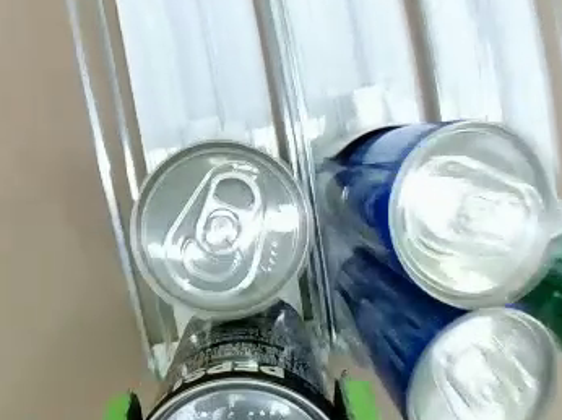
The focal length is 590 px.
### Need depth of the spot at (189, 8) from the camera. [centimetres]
approximately 27.3 cm

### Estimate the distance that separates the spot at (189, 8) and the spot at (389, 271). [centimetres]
approximately 15.6 cm

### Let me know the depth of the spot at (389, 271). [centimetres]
approximately 22.6 cm

